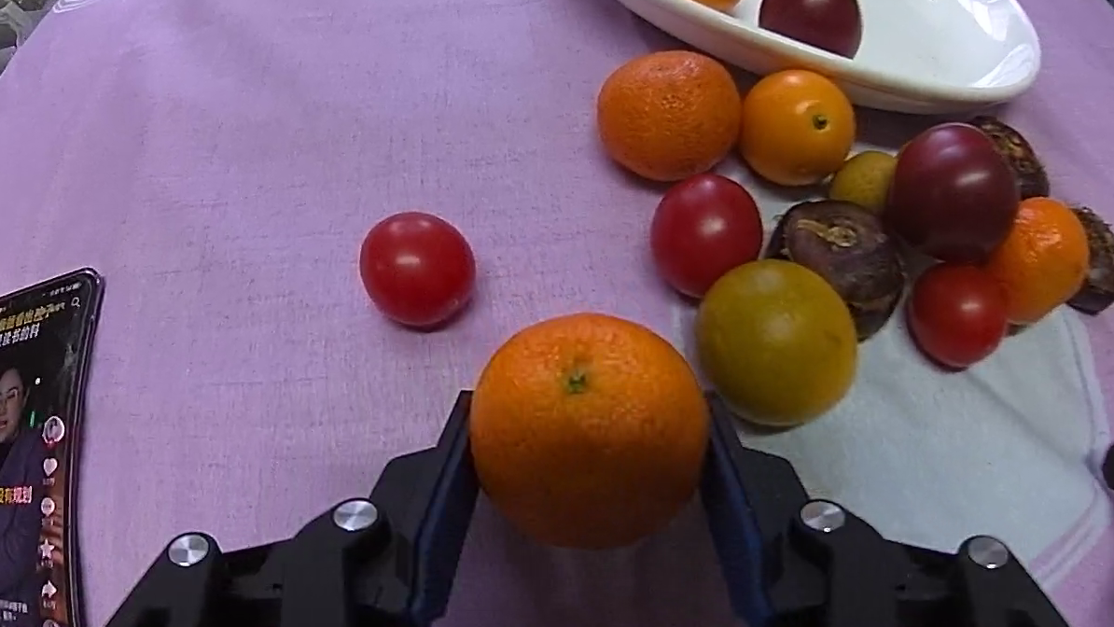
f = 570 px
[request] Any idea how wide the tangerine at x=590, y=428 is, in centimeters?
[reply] 4.2 cm
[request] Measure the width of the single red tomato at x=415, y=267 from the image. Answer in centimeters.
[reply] 2.9 cm
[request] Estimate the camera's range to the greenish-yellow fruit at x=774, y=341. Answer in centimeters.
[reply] 11.4 cm
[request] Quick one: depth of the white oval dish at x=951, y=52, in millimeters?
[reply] 232 mm
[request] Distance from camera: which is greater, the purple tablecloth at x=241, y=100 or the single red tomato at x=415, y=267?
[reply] the purple tablecloth
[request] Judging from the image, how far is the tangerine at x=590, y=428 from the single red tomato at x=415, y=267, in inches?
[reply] 2.6 in
